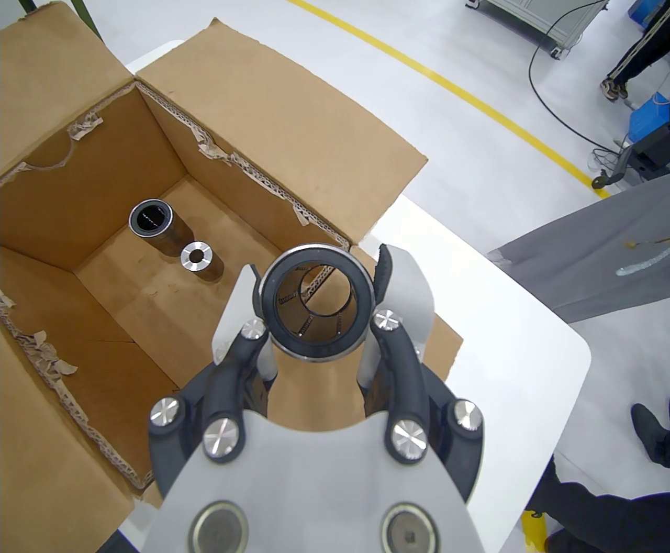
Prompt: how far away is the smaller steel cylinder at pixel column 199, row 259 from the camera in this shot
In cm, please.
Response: It's about 31.8cm away.

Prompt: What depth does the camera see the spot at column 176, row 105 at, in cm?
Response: Close to 24.4cm.

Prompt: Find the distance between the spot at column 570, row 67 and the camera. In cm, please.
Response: About 179.2cm from the camera.

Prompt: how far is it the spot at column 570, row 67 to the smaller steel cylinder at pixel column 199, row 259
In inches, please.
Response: Around 124.1in, point to point.

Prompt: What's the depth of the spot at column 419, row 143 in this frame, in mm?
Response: That's 1298mm.

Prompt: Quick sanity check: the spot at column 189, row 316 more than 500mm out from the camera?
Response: nope

